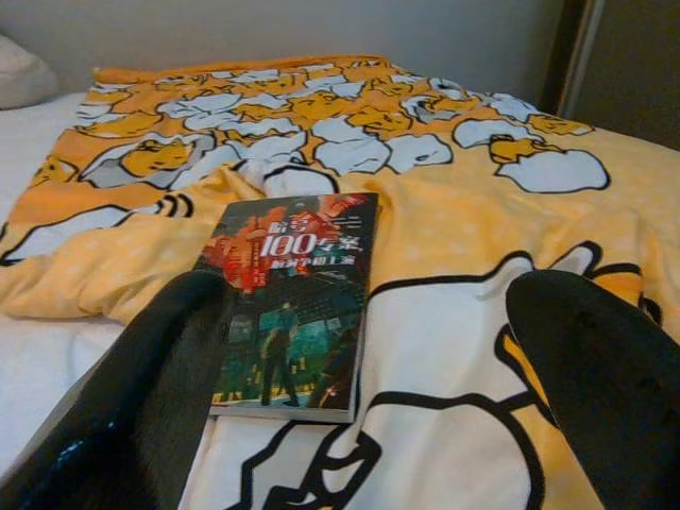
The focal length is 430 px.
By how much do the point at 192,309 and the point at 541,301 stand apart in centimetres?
7.0

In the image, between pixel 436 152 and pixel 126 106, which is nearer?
pixel 436 152

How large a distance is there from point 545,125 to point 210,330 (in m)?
0.69

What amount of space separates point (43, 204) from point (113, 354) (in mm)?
507

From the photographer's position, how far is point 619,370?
2.74 inches

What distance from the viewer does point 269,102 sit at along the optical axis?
0.84 meters

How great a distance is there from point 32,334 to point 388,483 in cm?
27.7

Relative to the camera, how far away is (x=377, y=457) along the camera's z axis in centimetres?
19.7

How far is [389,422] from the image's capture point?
207 mm

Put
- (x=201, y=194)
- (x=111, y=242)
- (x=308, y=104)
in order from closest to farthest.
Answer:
(x=111, y=242)
(x=201, y=194)
(x=308, y=104)

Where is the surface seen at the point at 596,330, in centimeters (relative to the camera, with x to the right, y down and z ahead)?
(4.5, 1.4, 7.5)

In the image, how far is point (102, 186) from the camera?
517mm

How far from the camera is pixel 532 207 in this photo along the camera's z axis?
12.80 inches

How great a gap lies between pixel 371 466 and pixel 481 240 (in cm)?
16.2

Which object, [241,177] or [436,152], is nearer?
[241,177]

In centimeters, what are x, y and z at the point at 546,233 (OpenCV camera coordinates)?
(13.8, -1.3, 28.6)

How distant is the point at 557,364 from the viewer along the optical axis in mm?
86

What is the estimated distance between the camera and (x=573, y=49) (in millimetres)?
1284

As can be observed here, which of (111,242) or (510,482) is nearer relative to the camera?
(510,482)

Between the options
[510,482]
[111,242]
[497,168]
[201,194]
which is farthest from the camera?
[497,168]

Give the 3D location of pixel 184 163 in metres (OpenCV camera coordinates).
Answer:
(-0.205, -0.119, 0.574)

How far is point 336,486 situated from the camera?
7.61 inches

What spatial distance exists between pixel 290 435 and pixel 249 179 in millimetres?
273
